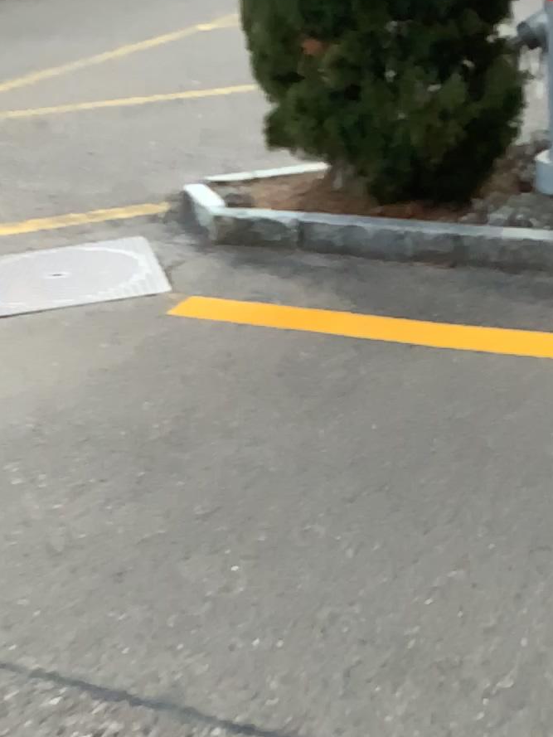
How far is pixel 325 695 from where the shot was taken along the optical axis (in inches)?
88.8

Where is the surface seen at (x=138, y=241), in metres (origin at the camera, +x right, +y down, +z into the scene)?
(-0.49, -0.45, 4.67)

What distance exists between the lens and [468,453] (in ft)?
9.85

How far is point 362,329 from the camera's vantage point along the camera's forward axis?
370 centimetres

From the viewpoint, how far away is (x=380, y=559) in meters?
2.64

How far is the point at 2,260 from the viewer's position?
4.57 meters

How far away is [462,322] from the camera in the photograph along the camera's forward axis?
3.68 metres

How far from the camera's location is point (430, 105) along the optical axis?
14.1ft

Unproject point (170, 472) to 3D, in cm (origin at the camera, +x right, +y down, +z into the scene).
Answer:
(-25, 24, 305)

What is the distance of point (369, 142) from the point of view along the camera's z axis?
14.3 feet

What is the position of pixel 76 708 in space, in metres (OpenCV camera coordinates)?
(-0.35, 0.59, 2.27)

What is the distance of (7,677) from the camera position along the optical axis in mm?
2373
